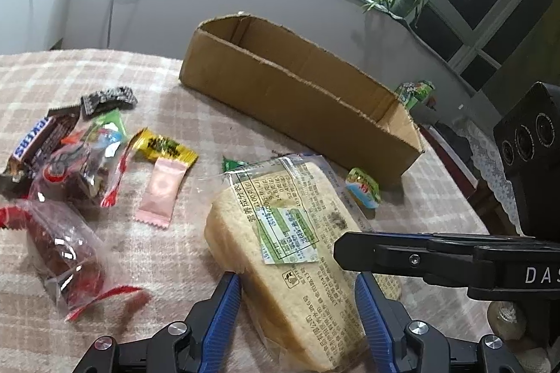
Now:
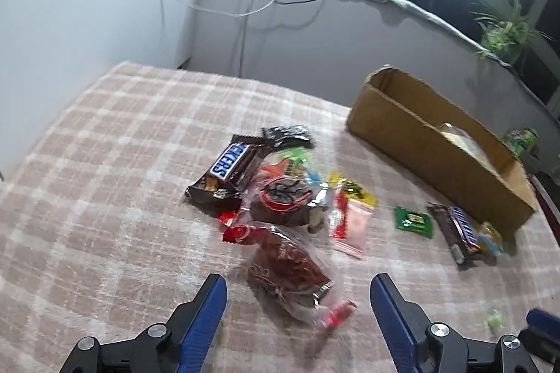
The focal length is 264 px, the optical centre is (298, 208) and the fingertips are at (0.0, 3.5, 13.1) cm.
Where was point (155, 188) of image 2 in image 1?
out of view
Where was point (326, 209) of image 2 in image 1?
[106, 172]
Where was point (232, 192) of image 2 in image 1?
[26, 173]
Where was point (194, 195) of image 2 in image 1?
[0, 184]
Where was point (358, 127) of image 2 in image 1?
[192, 80]
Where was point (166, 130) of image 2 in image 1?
out of view
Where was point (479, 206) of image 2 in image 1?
[347, 152]
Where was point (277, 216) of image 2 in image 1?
[61, 191]
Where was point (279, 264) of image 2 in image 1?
[39, 247]
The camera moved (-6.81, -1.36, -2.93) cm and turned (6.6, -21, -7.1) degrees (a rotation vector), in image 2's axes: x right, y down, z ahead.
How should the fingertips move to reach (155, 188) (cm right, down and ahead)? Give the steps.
In image 1: out of view, so can't triangulate
Depth: about 16.8 cm
Right of the camera: about -10.2 cm
Down from the camera: about -1.5 cm
From the fingertips = (right, down, depth) - fingertips = (-10.2, -1.5, 16.8) - (0.0, 3.5, 13.1) = (-10.2, -5.0, 3.7) cm
Between the fingers? no
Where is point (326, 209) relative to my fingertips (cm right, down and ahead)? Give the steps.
In image 1: (106, 172)
Lens distortion: too large to triangulate
Depth: about 17.0 cm
Right of the camera = (x - centre x) * depth / focal length = (326 - 298) * 17.0 / 264 = 1.8 cm
Down from the camera = (y - centre y) * depth / focal length = (209 - 208) * 17.0 / 264 = 0.1 cm
From the fingertips = (right, down, depth) - fingertips = (1.8, 0.1, 17.0) - (0.0, 3.5, 13.1) = (1.8, -3.4, 3.9) cm
Between the fingers? no
